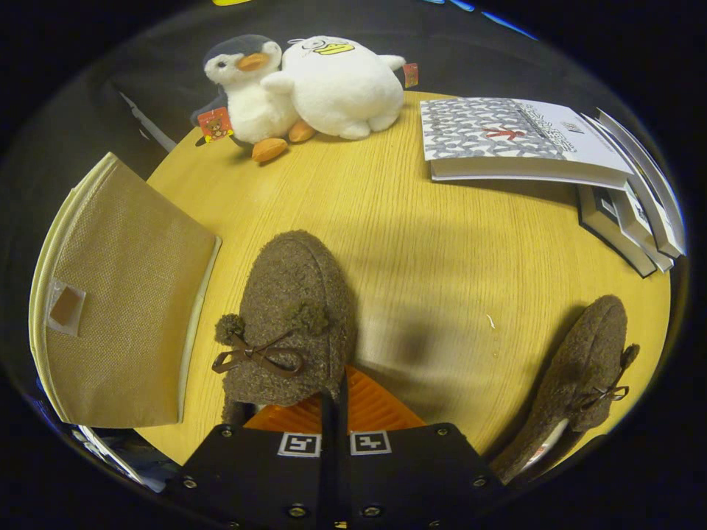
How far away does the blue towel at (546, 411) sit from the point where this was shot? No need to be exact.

can't see any blue towel

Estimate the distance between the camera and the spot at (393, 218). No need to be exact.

about 23 centimetres

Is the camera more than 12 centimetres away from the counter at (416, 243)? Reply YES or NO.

YES

